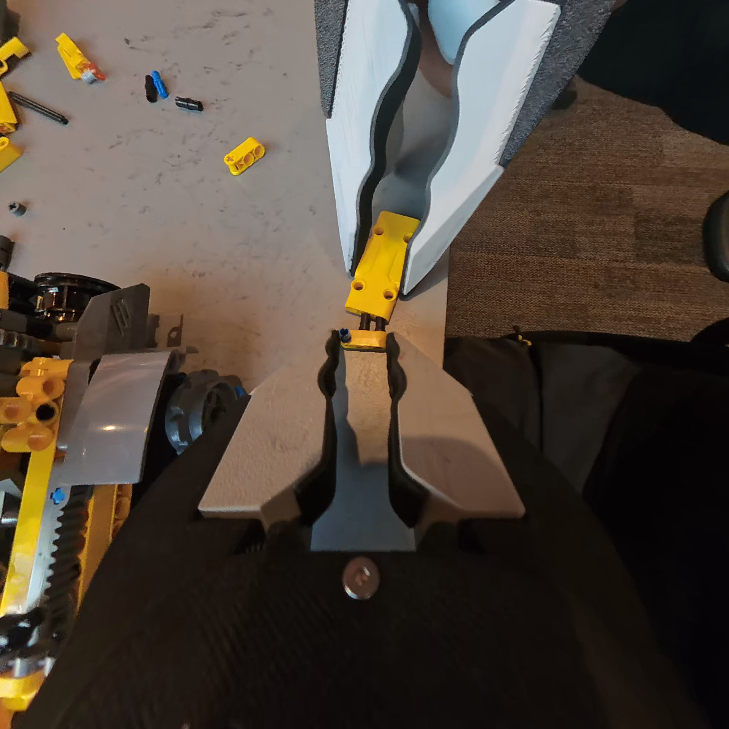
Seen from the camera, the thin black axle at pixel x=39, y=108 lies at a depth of 7.7 inches.
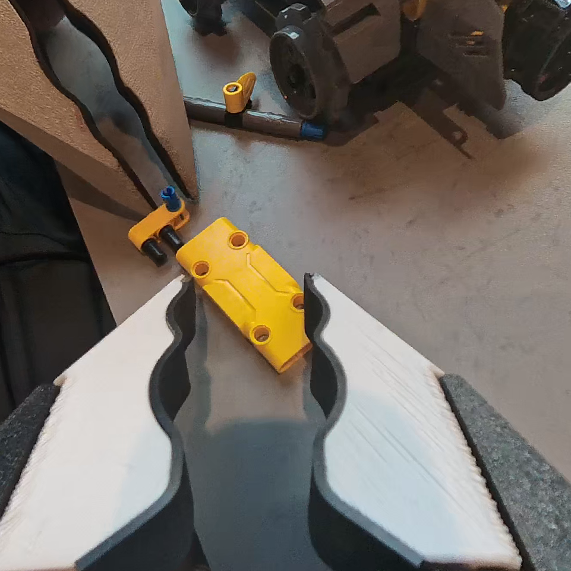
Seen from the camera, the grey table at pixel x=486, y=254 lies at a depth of 6.4 inches.
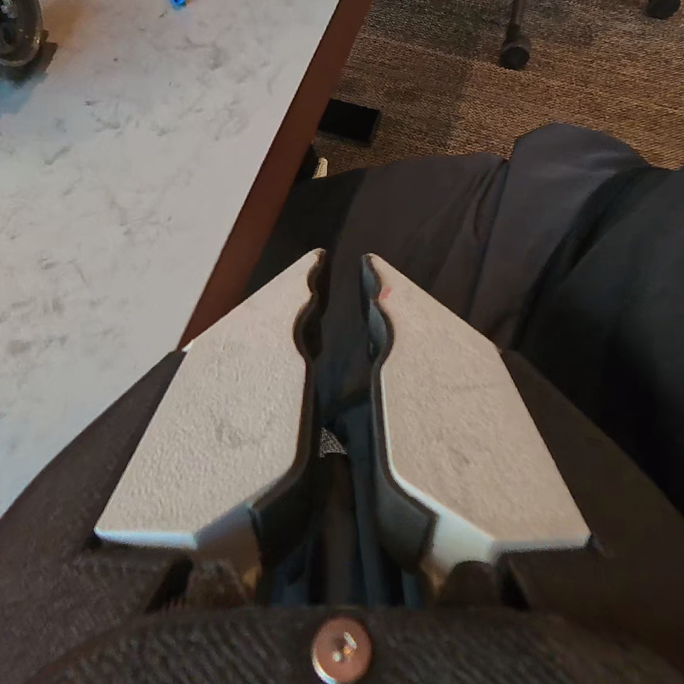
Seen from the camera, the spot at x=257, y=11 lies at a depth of 6.5 inches.
